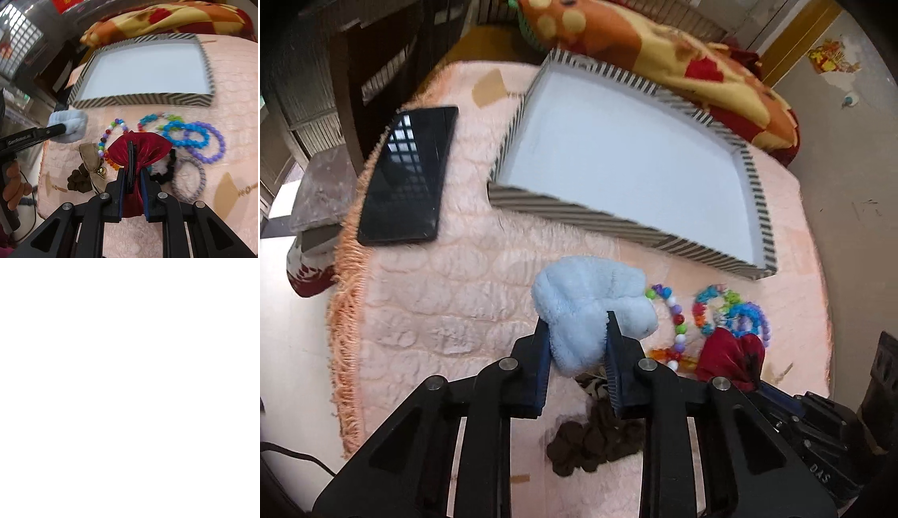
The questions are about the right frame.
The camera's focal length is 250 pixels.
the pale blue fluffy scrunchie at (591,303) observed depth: 106 mm
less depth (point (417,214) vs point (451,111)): point (417,214)
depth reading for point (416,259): 153 mm
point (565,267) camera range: 112 mm
